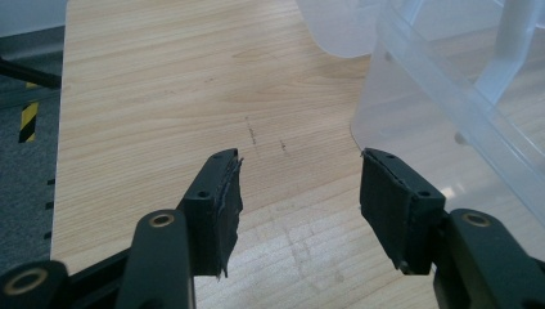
- Please identify which of point (237, 67) and point (316, 180) is nearest the camera. Return JSON.
- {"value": "point (316, 180)"}
- Compared to point (104, 265), how much farther from the lens is point (429, 98)? Use mm. Return JSON.
- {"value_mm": 77}
- For point (429, 171) and point (198, 68), which is farther from the camera? Return JSON.
- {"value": "point (198, 68)"}
- If you stretched a string from point (104, 265) straight to point (429, 171), how long would it be? Use mm. Return JSON.
- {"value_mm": 159}
